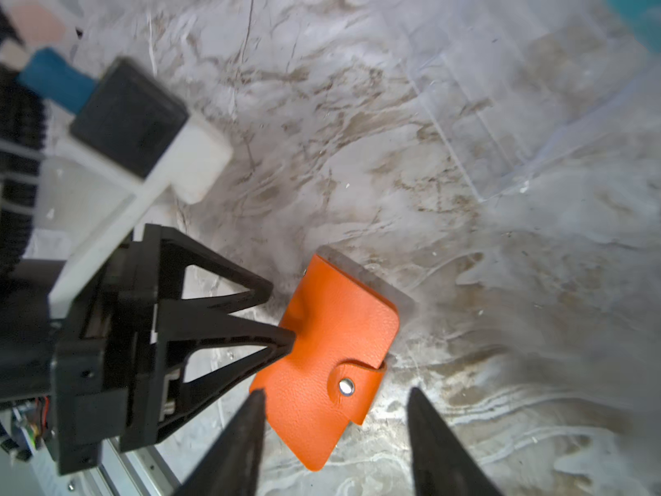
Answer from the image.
Camera distance of the metal snap at (x=347, y=387)?
Answer:
16.7 cm
Who's farther from the camera here, the point at (x=521, y=283) or the point at (x=266, y=473)?
Answer:
the point at (x=266, y=473)
I need to know: is the point at (x=189, y=435) nearer the camera than the point at (x=263, y=345) is?
Answer:
no
The point at (x=420, y=270) — depth?
Answer:
17.4 cm
Is it more than 6 cm from the camera to the point at (x=20, y=81)?
Answer:
yes
Need depth of the point at (x=164, y=389) from the camera.
Answer:
12.4 cm
distance the metal snap at (x=347, y=387) and the point at (x=189, y=435)
Answer:
16.5 cm
